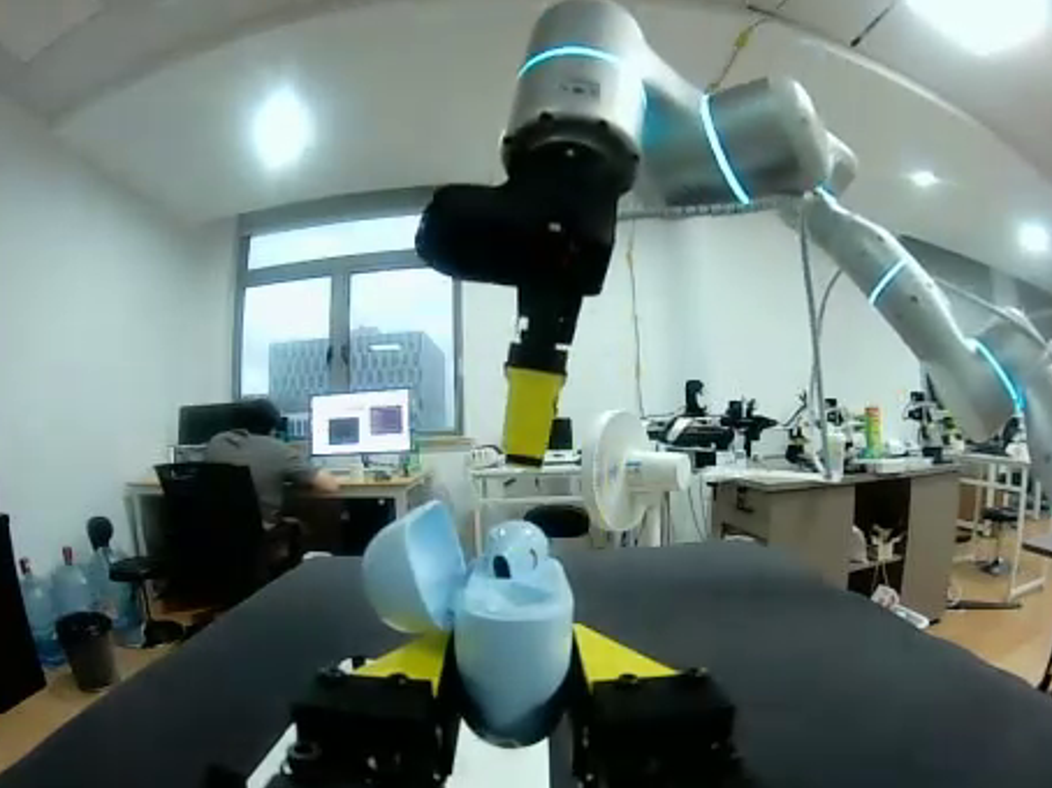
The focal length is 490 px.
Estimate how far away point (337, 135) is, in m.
2.022
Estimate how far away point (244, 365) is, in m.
2.952
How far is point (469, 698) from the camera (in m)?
0.095
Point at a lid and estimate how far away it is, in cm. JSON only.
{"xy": [413, 557], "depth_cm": 10.1}
